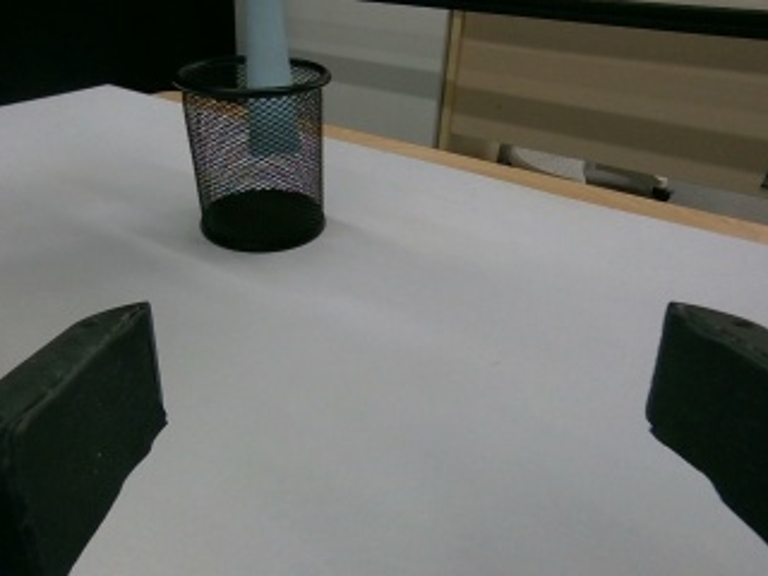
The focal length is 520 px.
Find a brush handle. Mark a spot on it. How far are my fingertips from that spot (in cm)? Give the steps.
Where the fingertips would meet: pixel (397, 317), depth: about 11.2 cm
Brush handle: pixel (265, 46), depth: about 29.9 cm
Forward = object depth - fingertip depth = 29.9 - 11.2 = 18.7 cm
Right of the fingertips: about -6.1 cm
Down from the fingertips: about -14.5 cm
Straight-line distance = sqrt(forward^2 + right^2 + down^2) = sqrt(18.7^2 + (-6.1)^2 + (-14.5)^2) = 24.4 cm
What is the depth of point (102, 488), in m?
0.072
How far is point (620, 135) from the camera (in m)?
1.312
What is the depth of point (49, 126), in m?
0.512
